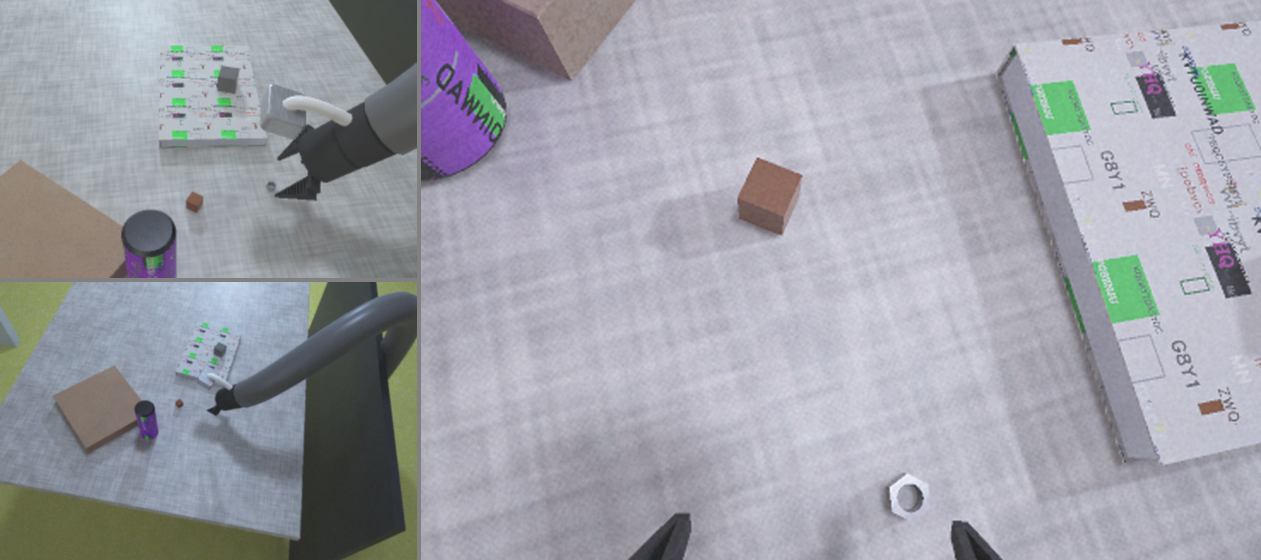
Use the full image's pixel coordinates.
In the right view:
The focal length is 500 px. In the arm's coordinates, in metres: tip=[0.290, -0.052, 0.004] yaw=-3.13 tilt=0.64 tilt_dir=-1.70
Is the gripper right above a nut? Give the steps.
Nut: pixel (921, 497)
Where the gripper would land if lowered vertically: (798, 490)
Gap right in the picture ≈ 0.040 m
Gap up in the picture ≈ -0.001 m
Picture right, in the arm's axes = (cos(yaw), sin(yaw)) = (cos(-3.13), sin(-3.13)) = (-1.000, -0.012)
Picture up, in the arm's axes = (-sin(yaw), cos(yaw)) = (0.012, -1.000)
Move = gap right × picture right + gap up × picture up = 0.040 × (-1.000, -0.012) + (-0.001) × (0.012, -1.000) = (-0.040, 0.001) m
Target = tip + move = (0.290, -0.052) + (-0.040, 0.001) = (0.250, -0.051) m
Length of the move = √((-0.040)² + 0.001²) = 0.040 m
Lined up (within 0.02 m)? 0.040 ≥ 0.02, so no
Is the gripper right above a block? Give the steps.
Block: pixel (769, 195)
Where the gripper would land if lowered vertically: (798, 490)
Gap right in the picture ≈ -0.015 m
Gap up in the picture ≈ 0.097 m
Picture right, in the arm's axes = (cos(yaw), sin(yaw)) = (cos(-3.13), sin(-3.13)) = (-1.000, -0.012)
Picture up, in the arm's axes = (-sin(yaw), cos(yaw)) = (0.012, -1.000)
Move = gap right × picture right + gap up × picture up = -0.015 × (-1.000, -0.012) + 0.097 × (0.012, -1.000) = (0.016, -0.097) m
Target = tip + move = (0.290, -0.052) + (0.016, -0.097) = (0.306, -0.149) m
Length of the move = √(0.016² + (-0.097)²) = 0.098 m
Lined up (within 0.02 m)? 0.098 ≥ 0.02, so no
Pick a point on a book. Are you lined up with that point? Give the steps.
Book: pixel (1203, 223)
Where the gripper would land if lowered vertically: (798, 490)
Gap right in the picture ≈ 0.147 m
Gap up in the picture ≈ 0.097 m
Picture right, in the arm's axes = (cos(yaw), sin(yaw)) = (cos(-3.13), sin(-3.13)) = (-1.000, -0.012)
Picture up, in the arm's axes = (-sin(yaw), cos(yaw)) = (0.012, -1.000)
Move = gap right × picture right + gap up × picture up = 0.147 × (-1.000, -0.012) + 0.097 × (0.012, -1.000) = (-0.146, -0.099) m
Target = tip + move = (0.290, -0.052) + (-0.146, -0.099) = (0.144, -0.151) m
Length of the move = √((-0.146)² + (-0.099)²) = 0.176 m
Lined up (within 0.02 m)? 0.176 ≥ 0.02, so no
